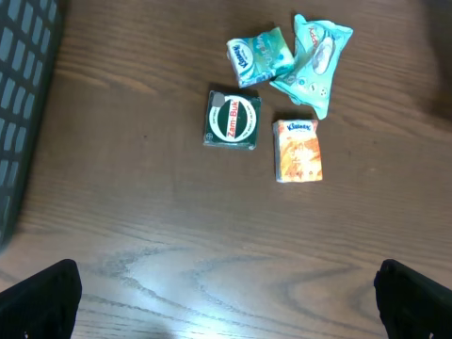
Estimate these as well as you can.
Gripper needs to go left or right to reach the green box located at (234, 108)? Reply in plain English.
Right, that's it.
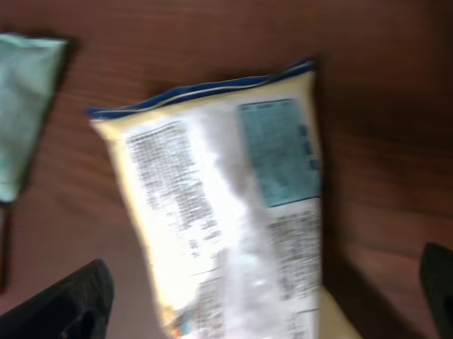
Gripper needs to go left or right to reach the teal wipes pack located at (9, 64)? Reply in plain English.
Left, that's it.
